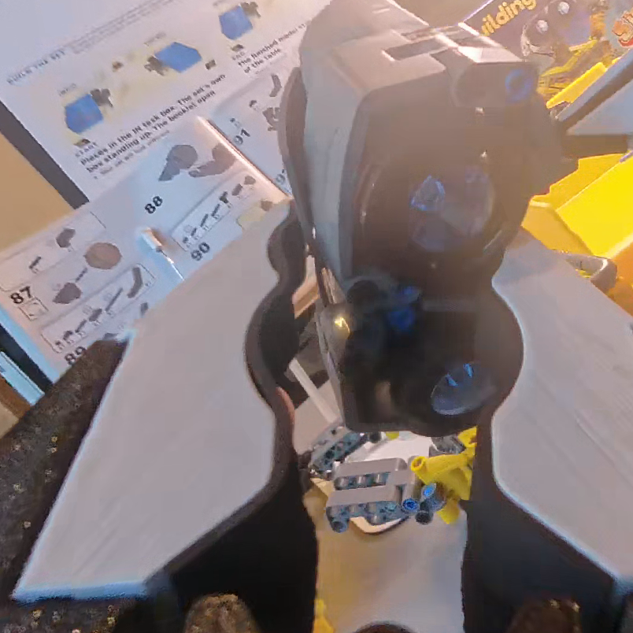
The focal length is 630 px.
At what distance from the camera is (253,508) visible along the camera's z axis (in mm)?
72

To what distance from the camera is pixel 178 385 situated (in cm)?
9.0

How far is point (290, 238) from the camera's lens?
120 millimetres

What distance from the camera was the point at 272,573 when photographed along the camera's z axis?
3.04 inches

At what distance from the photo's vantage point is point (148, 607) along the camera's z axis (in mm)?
66

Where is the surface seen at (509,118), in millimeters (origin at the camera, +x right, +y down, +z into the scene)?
(32, -33, 99)

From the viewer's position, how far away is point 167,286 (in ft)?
1.370

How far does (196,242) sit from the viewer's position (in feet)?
1.378

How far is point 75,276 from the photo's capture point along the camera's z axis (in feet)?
1.369

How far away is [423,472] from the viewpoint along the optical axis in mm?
251

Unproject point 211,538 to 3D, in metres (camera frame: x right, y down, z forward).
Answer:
(-0.010, 0.023, 0.070)
